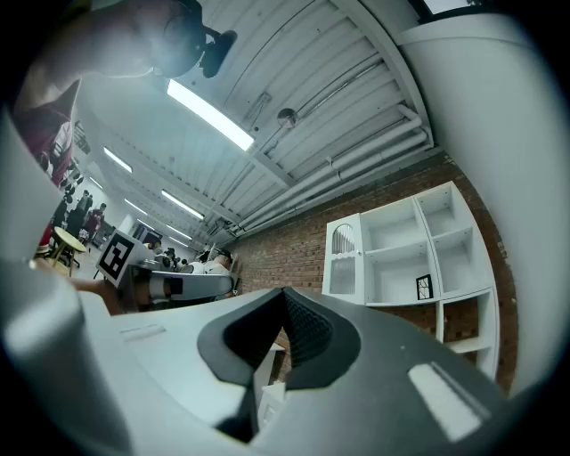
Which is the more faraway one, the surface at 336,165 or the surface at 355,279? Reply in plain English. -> For the surface at 336,165 versus the surface at 355,279, the deeper object is the surface at 336,165.
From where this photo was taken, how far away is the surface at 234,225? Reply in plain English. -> From where the picture was taken, the surface at 234,225 is about 306 cm away.
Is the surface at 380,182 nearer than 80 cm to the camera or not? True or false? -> false
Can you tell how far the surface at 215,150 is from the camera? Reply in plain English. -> Seen from the camera, the surface at 215,150 lies at a depth of 178 cm.
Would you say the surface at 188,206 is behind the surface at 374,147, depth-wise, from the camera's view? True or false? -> true
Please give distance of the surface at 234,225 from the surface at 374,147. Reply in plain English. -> Taking depth into account, the surface at 234,225 and the surface at 374,147 are 298 cm apart.
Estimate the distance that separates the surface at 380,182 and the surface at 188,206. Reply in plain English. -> Taking depth into account, the surface at 380,182 and the surface at 188,206 are 354 cm apart.
